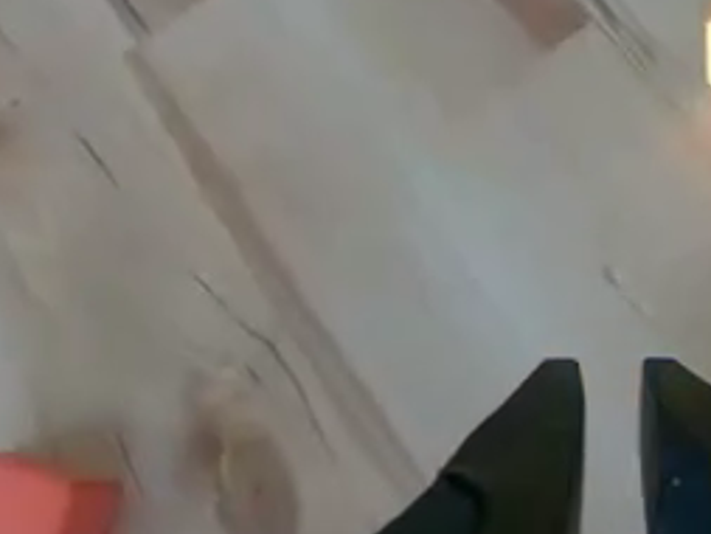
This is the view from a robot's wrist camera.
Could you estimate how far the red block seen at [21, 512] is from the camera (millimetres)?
191 millimeters
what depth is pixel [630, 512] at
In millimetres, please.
160 millimeters
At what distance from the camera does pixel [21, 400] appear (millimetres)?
214 millimeters
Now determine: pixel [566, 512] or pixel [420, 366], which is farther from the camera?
pixel [420, 366]
